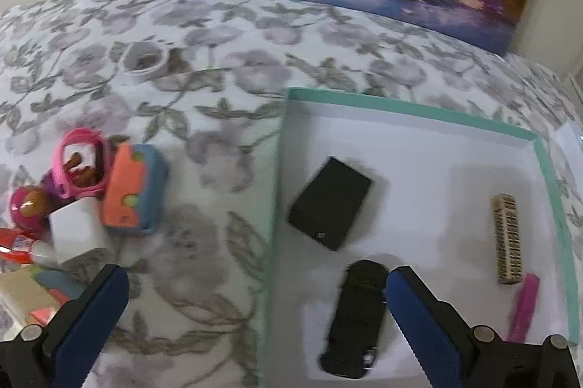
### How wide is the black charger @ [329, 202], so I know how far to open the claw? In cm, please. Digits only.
4.0

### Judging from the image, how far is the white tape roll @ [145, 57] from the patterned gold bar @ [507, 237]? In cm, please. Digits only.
39.6

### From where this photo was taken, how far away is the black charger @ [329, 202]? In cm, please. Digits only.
19.7

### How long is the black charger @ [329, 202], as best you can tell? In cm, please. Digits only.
5.6

